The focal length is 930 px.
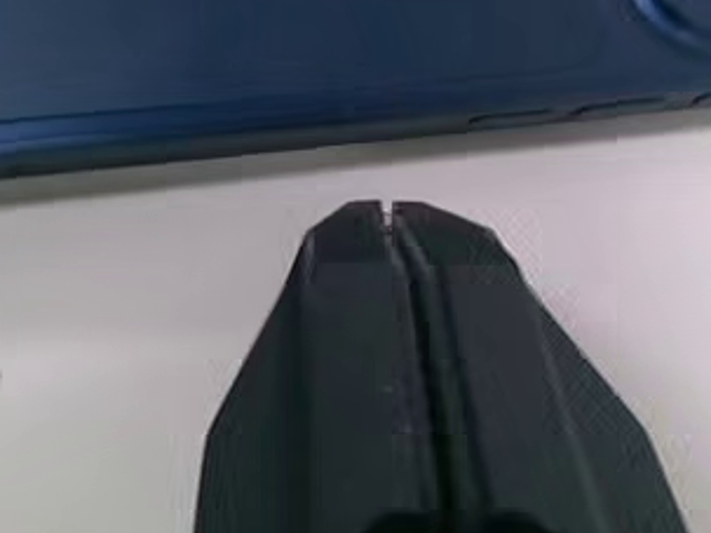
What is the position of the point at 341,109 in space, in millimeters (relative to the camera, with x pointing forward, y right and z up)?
(104, -2, 18)

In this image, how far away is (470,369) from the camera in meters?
0.067

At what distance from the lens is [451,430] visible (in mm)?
64

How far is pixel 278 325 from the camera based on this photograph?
74 millimetres

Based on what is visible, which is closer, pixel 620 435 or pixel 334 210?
pixel 620 435

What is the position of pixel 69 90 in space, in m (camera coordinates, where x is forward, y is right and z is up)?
(0.098, -0.031, 0.019)

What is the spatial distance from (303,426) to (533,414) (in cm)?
1.6

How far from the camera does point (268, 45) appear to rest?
10.4 centimetres

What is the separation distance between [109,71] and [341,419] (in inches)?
2.17

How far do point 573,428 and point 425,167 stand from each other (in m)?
0.053

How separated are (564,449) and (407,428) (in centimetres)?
1.0

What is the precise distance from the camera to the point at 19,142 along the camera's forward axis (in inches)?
3.78

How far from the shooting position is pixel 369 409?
63 millimetres

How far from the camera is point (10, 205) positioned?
10.1cm

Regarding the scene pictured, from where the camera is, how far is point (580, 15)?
0.378ft

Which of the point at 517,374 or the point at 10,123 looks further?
the point at 10,123

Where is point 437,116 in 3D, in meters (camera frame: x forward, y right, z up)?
(0.108, 0.010, 0.018)

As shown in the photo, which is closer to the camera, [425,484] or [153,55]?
[425,484]

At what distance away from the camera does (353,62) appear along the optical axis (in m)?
0.106

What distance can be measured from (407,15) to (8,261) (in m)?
0.054

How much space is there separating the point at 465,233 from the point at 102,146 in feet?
0.132
